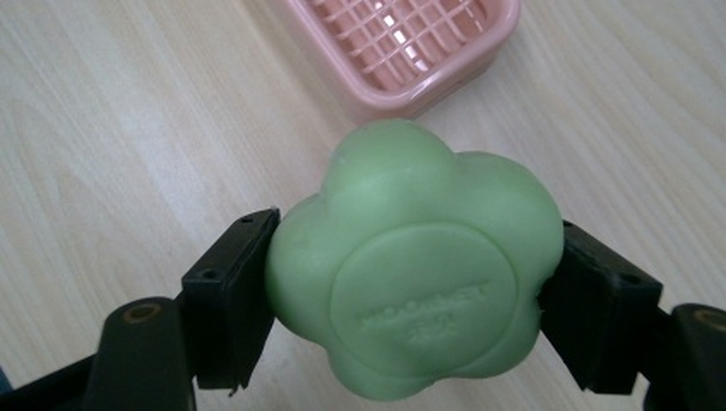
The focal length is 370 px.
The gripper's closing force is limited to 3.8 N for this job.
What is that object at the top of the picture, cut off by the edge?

a pink basket with a grid bottom

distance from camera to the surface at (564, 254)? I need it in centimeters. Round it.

8

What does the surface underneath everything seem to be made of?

light wood or wood-look laminate

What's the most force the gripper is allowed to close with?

3.8 N

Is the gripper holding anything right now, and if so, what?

Yes, it is holding a green flower-shaped object that looks like a bar of soap.

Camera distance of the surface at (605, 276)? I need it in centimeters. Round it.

7

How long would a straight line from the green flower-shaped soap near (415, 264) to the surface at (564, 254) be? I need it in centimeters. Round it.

3

